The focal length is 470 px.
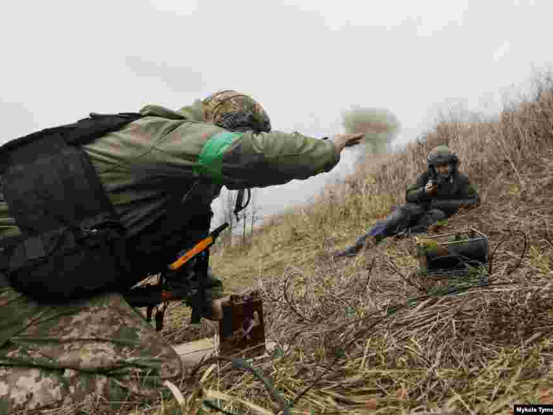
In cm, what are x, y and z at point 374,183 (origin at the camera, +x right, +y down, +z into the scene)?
(183, -44, 888)

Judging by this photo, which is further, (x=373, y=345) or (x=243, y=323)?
(x=243, y=323)

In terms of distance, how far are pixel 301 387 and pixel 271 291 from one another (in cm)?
213

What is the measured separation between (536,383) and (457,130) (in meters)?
8.48

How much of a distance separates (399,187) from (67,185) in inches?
281

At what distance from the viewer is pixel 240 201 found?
2.35 m

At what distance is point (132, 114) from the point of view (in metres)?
2.06

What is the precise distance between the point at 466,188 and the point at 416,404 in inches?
203

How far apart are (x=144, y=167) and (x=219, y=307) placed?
2.30ft

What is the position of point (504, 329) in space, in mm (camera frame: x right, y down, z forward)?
(706, 378, 1467)

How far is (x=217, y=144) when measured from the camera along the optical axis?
1.92m

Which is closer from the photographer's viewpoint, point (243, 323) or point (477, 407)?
point (477, 407)

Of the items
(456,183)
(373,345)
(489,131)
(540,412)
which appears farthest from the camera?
(489,131)

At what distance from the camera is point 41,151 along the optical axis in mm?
1874

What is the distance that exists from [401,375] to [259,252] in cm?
636

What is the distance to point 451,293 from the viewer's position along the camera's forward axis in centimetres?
178

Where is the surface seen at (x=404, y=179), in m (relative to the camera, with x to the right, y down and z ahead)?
(2.34, -0.52, 8.68)

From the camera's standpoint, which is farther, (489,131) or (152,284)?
(489,131)

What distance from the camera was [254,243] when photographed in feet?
28.4

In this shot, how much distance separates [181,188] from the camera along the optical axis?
2.07 m

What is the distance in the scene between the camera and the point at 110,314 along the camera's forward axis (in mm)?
1900

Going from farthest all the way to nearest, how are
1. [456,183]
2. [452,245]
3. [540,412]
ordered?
1. [456,183]
2. [452,245]
3. [540,412]

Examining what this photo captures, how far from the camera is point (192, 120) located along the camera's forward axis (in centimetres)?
215
